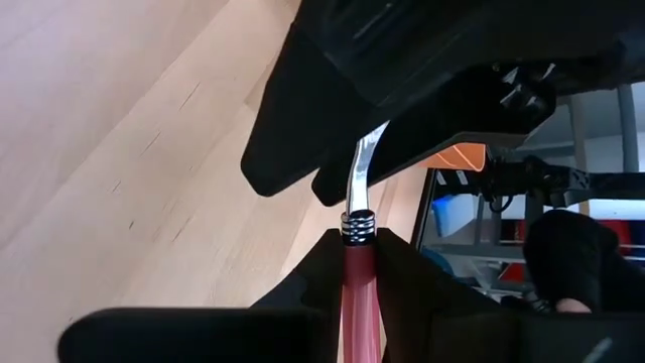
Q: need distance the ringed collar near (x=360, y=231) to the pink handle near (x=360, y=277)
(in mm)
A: The estimated distance from the pink handle near (x=360, y=277) to the ringed collar near (x=360, y=231) is 15 mm.
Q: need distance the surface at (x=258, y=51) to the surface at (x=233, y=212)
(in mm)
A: The estimated distance from the surface at (x=233, y=212) to the surface at (x=258, y=51) is 118 mm.
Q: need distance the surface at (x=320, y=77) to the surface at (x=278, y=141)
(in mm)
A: The estimated distance from the surface at (x=278, y=141) to the surface at (x=320, y=77) is 21 mm.
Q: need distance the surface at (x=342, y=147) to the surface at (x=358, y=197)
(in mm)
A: The estimated distance from the surface at (x=358, y=197) to the surface at (x=342, y=147) is 33 mm.
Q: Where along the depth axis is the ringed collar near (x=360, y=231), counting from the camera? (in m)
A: The distance between the lens and the ringed collar near (x=360, y=231) is 0.108 m.
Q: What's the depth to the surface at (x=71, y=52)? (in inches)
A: The surface at (x=71, y=52) is at a depth of 5.9 in.
